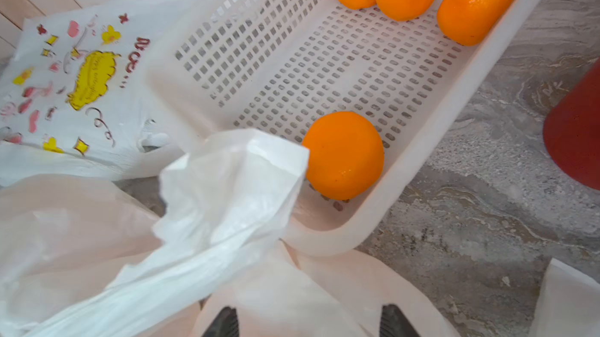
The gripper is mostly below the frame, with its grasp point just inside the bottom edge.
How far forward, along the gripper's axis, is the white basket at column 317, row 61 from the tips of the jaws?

30 cm more.

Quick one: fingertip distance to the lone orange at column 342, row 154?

15 cm from the fingertips.

